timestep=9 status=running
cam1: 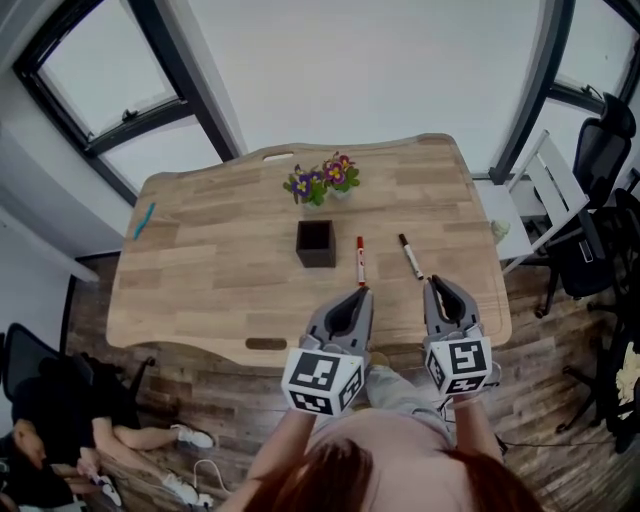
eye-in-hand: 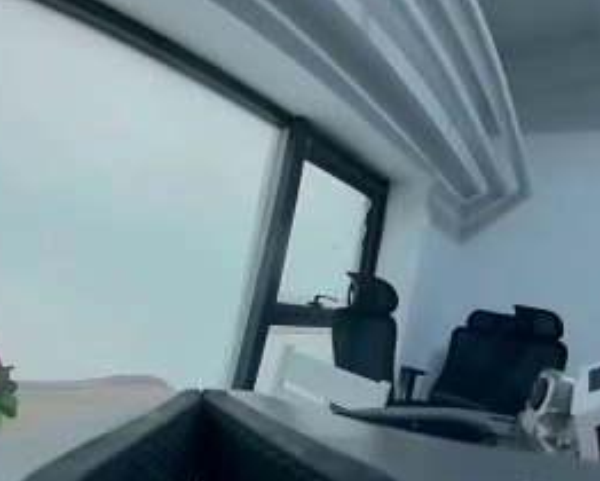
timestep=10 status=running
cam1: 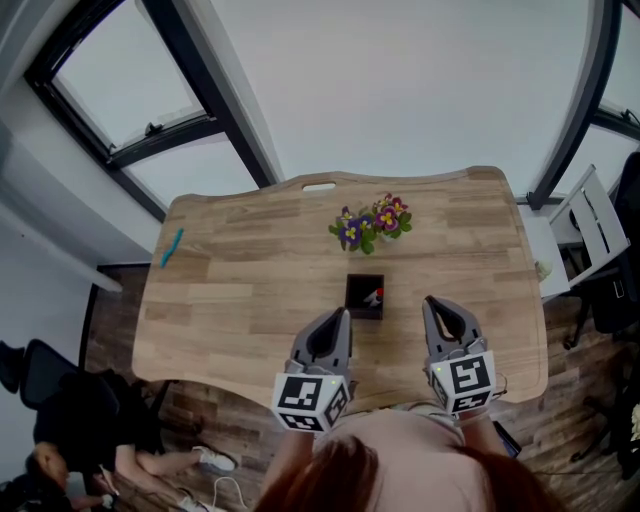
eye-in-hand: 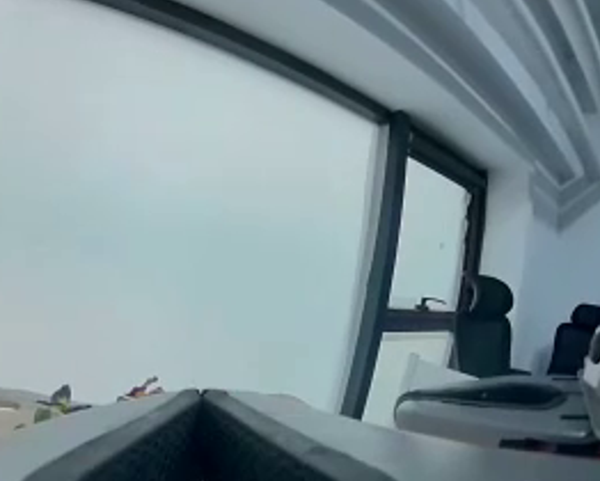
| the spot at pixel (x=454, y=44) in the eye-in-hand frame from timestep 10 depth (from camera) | 1.29m |
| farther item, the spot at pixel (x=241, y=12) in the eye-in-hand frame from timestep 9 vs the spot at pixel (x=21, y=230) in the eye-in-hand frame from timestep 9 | the spot at pixel (x=241, y=12) in the eye-in-hand frame from timestep 9 |
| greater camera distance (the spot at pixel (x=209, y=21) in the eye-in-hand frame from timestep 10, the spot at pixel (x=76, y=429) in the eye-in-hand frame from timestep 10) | the spot at pixel (x=209, y=21) in the eye-in-hand frame from timestep 10 |
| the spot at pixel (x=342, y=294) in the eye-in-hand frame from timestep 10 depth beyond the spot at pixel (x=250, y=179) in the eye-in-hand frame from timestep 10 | 0.31m |
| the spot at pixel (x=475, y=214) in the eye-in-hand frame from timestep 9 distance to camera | 2.89m |
